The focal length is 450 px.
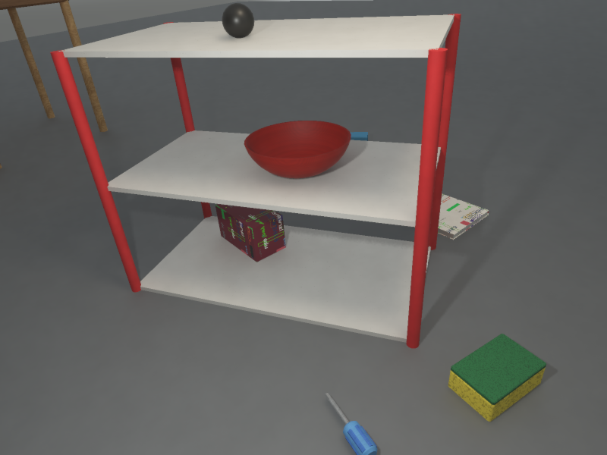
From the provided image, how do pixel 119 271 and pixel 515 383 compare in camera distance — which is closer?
pixel 515 383

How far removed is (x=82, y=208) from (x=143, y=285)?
427mm

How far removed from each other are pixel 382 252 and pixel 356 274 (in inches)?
3.46

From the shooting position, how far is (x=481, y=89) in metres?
1.79

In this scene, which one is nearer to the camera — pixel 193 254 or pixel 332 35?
pixel 332 35

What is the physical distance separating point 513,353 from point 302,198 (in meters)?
0.35

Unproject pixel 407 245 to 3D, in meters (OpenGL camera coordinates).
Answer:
(0.204, -0.035, -0.880)

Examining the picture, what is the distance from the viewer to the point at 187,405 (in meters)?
0.60

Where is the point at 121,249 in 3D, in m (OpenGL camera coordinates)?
(-0.316, -0.039, -0.773)

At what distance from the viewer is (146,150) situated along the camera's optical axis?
57.13 inches

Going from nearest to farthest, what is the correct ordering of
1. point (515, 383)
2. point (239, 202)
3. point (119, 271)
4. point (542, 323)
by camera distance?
point (515, 383)
point (239, 202)
point (542, 323)
point (119, 271)

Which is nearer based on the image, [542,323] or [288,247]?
[542,323]

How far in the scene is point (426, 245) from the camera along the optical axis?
1.864 ft

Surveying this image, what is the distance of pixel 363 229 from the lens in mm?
955

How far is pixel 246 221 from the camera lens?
2.780 ft

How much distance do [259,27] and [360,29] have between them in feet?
0.56

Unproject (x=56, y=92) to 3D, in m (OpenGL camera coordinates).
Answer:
(-1.243, 0.682, -2.247)

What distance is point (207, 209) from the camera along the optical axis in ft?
3.34

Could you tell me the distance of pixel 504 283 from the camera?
30.48 inches

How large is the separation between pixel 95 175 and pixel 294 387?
1.458 feet

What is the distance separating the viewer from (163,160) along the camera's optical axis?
79.6cm

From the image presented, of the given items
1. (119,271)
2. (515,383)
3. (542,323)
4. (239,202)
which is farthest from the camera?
(119,271)

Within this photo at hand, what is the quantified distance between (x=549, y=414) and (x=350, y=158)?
46.1 cm
